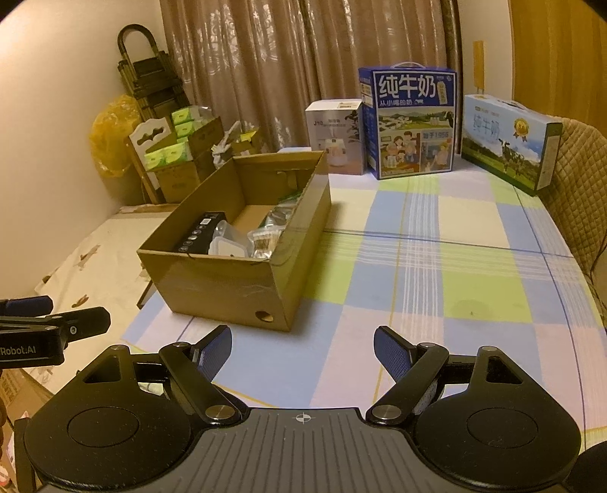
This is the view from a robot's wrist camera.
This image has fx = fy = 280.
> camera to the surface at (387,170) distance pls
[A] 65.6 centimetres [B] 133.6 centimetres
A
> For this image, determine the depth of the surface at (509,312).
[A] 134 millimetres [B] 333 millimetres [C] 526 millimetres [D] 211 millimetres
B
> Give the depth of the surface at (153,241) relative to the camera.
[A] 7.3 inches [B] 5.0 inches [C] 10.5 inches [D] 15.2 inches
D
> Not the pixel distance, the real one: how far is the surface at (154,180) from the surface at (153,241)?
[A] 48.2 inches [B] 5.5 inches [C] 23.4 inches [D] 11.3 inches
A
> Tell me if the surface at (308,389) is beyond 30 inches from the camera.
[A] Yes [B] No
B
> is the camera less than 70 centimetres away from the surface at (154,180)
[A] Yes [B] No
B
